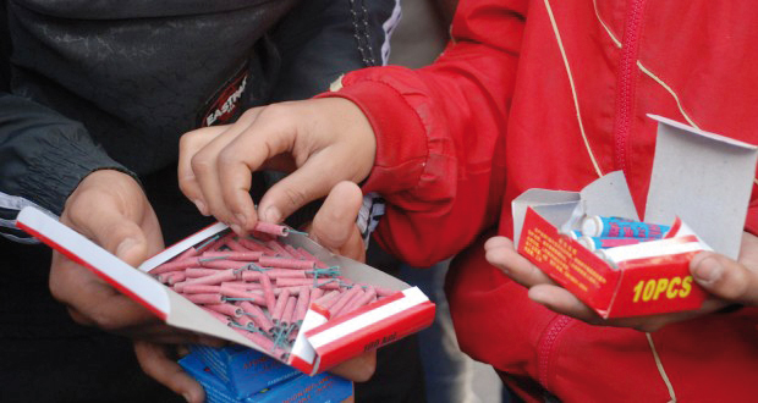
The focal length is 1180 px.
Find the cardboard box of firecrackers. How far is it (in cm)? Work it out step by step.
Location: (259, 292)
Edge pixels: (17, 222), (428, 325)
Size in the image = sqrt((428 - 17)^2 + (325 - 222)^2) = 424 px
Real size ≈ 25.0 cm
Depth = focal length * real size / size in the image = 1180 * 25.0 / 424 = 69.6 cm
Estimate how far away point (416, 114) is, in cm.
81.4
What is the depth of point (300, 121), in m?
0.770
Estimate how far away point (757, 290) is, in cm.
62.5
